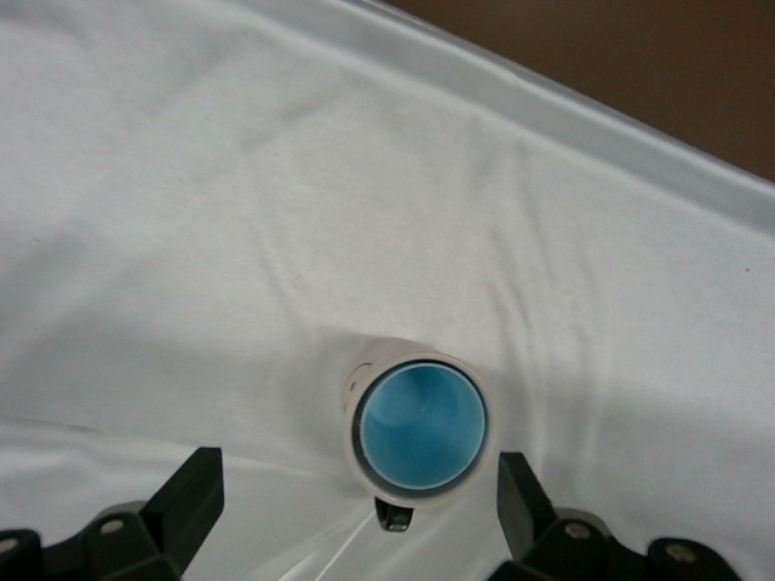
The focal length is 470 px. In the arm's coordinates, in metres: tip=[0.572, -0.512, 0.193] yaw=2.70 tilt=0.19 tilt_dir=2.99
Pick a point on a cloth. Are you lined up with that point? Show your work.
Cloth: pixel (251, 188)
Where the gripper would land: (332, 371)
Error right in the image ≈ -0.054 m
Error up in the image ≈ 0.136 m
Image right, in the arm's axes = (cos(yaw), sin(yaw)) = (cos(2.70), sin(2.70)) = (-0.904, 0.427)
Image up, in the arm's axes = (-sin(yaw), cos(yaw)) = (-0.427, -0.904)
Move = error right * image right + error up * image up = -0.054 * (-0.904, 0.427) + 0.136 * (-0.427, -0.904) = (-0.009, -0.146) m
Target = tip + move = (0.572, -0.512) + (-0.009, -0.146) = (0.563, -0.658) m
Distance to move = sqrt((-0.009)^2 + (-0.146)^2) = 0.146 m
Lined up (within 0.02 m)? 0.146 >= 0.02, so no
